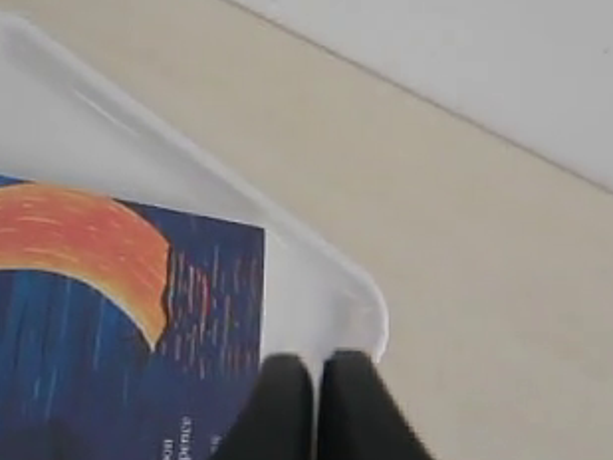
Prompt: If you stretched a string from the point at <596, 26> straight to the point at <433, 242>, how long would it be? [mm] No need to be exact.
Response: 141

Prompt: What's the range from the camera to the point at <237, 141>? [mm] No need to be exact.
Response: 499

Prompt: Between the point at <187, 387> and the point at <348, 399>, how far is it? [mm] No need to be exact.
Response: 335

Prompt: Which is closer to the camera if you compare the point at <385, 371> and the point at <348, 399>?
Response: point at <348, 399>

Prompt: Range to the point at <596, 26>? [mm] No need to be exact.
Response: 466

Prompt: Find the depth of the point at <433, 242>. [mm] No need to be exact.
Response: 527

